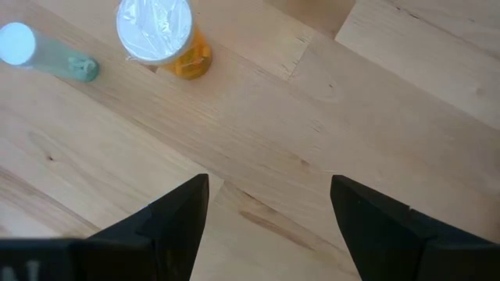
Q1. The small pale-green white-capped medicine bottle, relative to the gripper: left side or right side?
A1. Left.

Q2. How deep is the small pale-green white-capped medicine bottle relative to the fingertips, in the gripper's pointing direction? A rough figure will do.
A2. 70 mm.

